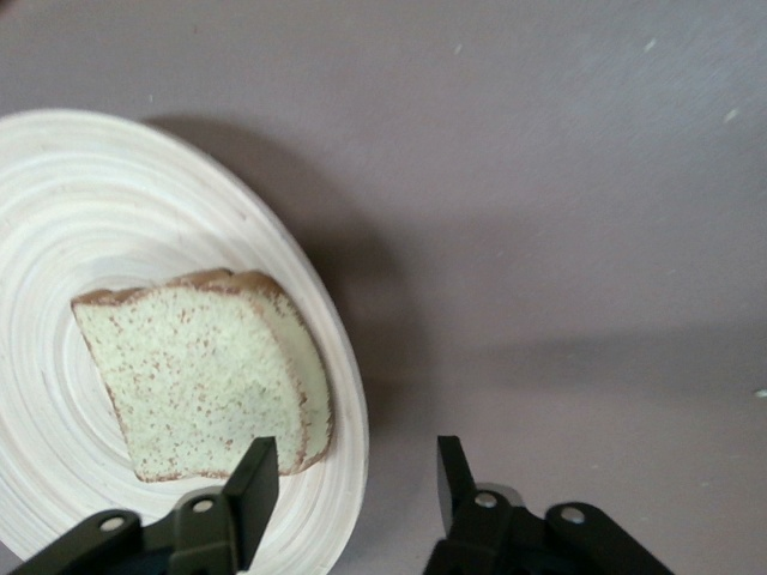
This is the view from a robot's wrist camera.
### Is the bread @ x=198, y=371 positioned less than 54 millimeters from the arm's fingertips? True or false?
False

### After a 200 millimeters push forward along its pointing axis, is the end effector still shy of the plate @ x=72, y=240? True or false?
False

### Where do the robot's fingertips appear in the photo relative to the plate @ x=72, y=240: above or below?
Below

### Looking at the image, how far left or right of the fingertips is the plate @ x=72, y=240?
16.0 centimeters left

